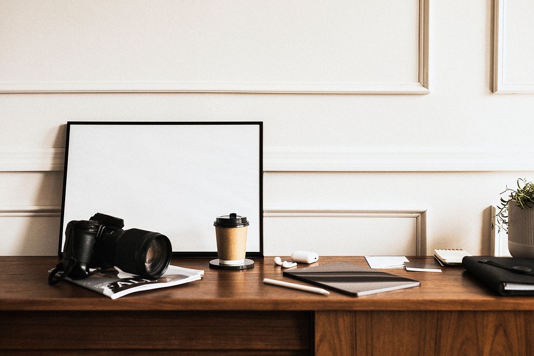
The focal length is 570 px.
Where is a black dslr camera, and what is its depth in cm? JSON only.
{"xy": [111, 249], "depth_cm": 114.8}
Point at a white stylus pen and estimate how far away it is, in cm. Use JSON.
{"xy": [296, 286], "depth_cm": 113.5}
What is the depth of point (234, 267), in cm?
129.6
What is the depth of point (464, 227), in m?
1.517
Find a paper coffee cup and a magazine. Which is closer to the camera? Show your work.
Paper coffee cup: at (231, 238), depth: about 129.1 cm
Magazine: at (133, 282), depth: about 113.2 cm
Compare the depths: 113.2 < 129.1
Closer to the camera: magazine
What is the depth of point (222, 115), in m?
1.520
